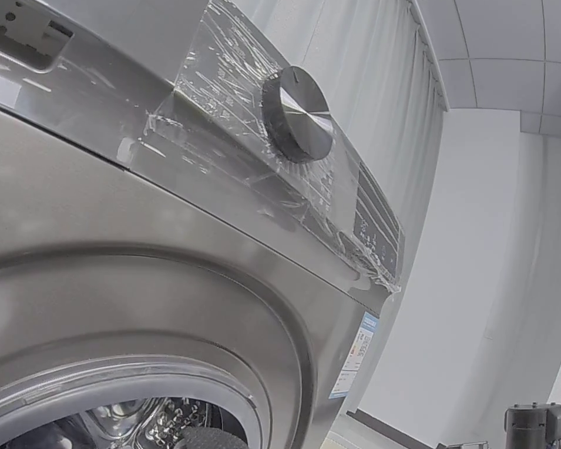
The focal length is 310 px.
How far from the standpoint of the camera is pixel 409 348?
2302 millimetres

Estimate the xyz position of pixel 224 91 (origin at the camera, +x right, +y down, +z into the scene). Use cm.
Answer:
(-2.6, -6.8, 14.9)

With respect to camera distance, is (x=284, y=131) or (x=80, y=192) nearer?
(x=80, y=192)

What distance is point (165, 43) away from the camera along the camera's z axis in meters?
0.12

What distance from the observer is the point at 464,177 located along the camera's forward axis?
2612 millimetres

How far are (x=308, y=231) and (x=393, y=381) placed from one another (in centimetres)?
252.6

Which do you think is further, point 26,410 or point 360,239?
point 360,239

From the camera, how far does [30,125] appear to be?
8.7 centimetres

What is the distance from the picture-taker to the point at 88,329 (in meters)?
0.12

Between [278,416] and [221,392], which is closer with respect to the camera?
[221,392]

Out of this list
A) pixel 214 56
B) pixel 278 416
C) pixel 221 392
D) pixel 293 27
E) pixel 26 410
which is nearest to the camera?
pixel 26 410

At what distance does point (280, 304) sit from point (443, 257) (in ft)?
8.59

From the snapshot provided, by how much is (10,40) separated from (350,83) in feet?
4.97

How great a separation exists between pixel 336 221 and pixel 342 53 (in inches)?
53.40

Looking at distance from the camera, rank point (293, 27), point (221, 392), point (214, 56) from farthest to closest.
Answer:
point (293, 27) > point (221, 392) > point (214, 56)

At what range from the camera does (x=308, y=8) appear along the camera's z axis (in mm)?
1138

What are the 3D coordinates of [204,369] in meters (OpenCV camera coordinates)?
(-0.046, 0.092, 0.175)

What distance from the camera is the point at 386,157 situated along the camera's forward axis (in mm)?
1814

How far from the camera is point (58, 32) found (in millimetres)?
87

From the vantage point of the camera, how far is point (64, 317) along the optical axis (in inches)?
4.42

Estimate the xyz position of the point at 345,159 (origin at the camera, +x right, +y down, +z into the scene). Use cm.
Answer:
(5.6, -5.5, 26.7)

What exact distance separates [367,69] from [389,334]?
1.95 m

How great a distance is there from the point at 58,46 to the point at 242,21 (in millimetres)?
112
